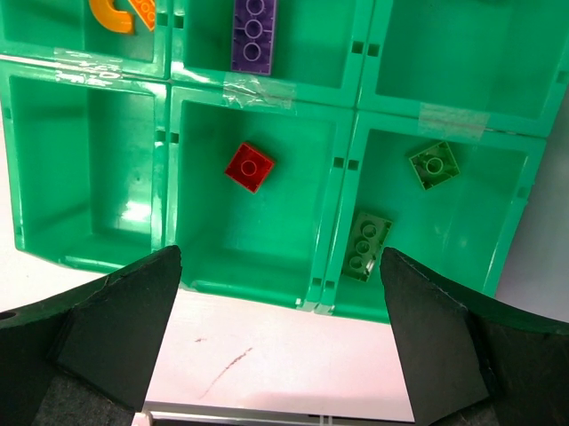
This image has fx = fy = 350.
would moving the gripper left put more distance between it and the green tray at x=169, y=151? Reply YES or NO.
NO.
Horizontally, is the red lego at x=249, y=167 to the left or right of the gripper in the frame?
Left.
